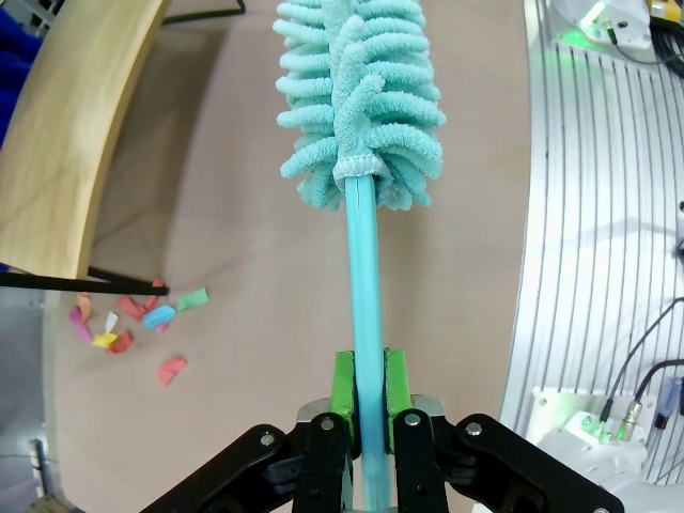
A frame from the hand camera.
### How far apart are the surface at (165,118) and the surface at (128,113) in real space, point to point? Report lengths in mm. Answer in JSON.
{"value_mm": 73}

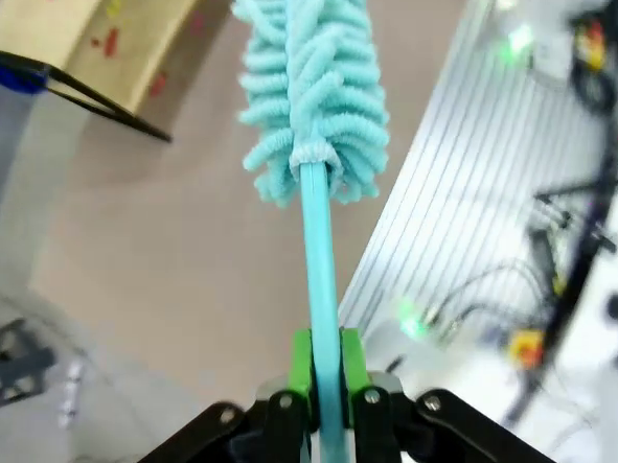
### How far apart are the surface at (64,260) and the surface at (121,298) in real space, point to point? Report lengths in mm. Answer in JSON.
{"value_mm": 154}

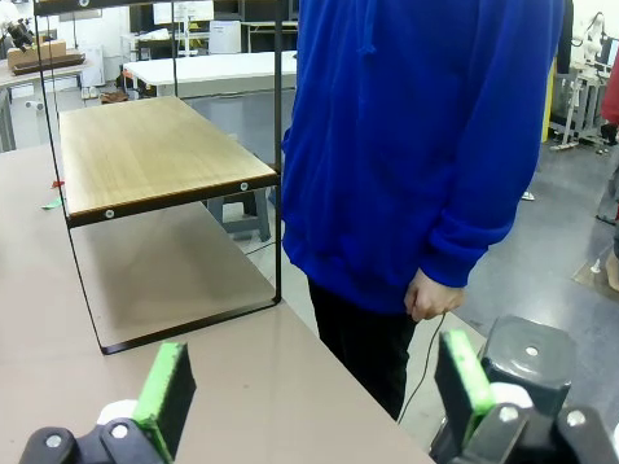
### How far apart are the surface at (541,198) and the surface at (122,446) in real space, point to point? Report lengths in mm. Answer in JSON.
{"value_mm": 3191}

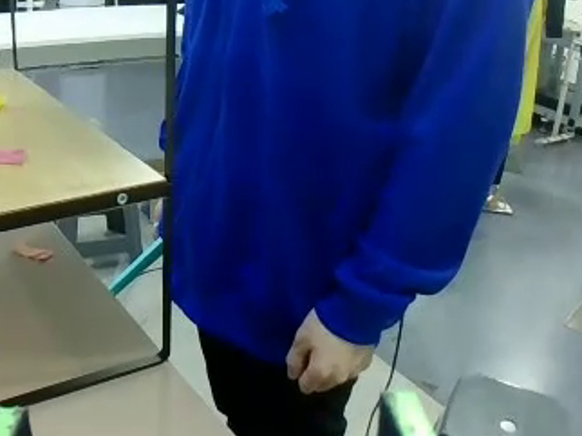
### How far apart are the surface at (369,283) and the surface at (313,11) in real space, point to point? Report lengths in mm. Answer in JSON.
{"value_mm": 246}

